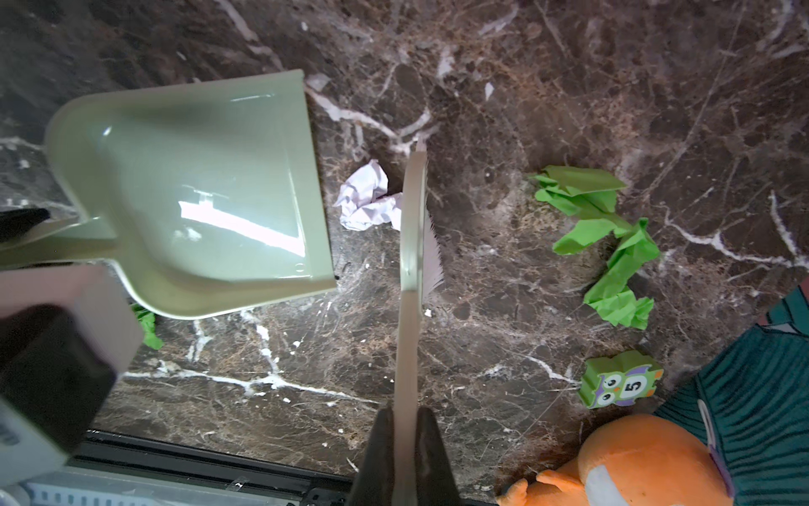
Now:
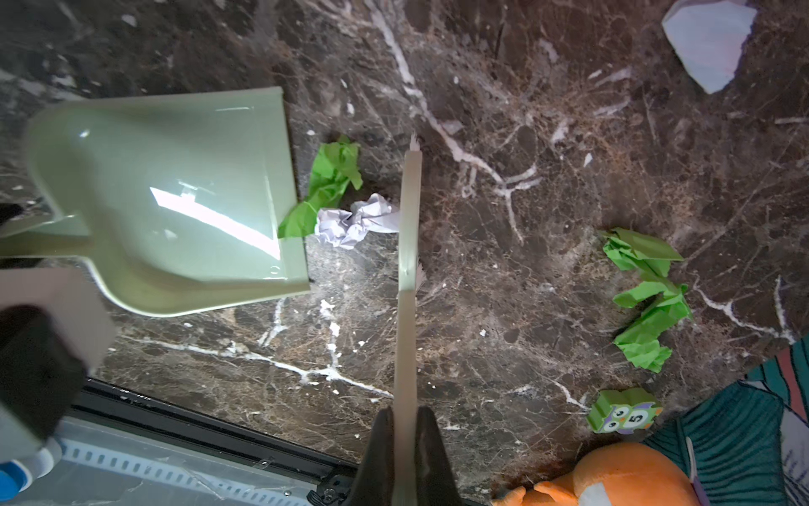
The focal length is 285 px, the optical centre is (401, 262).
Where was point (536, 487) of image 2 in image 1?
[538, 478]
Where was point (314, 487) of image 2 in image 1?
[296, 504]
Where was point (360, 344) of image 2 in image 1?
[296, 345]
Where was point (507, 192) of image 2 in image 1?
[405, 147]
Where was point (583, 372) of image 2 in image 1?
[560, 341]
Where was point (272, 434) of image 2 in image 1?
[235, 453]
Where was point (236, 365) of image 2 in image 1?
[173, 385]
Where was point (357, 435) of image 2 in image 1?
[324, 444]
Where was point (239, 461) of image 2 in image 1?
[210, 485]
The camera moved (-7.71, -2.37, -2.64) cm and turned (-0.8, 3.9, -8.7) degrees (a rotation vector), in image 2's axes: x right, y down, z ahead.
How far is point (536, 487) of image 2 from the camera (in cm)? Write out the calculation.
Match in image 1: (538, 478)
Lens distortion: small, but non-square pixels can throw off triangulation
Estimated depth ≈ 37.4 cm
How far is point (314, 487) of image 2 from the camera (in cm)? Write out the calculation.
Match in image 1: (296, 504)
Lens distortion: small, but non-square pixels can throw off triangulation
Estimated depth ≈ 35.7 cm
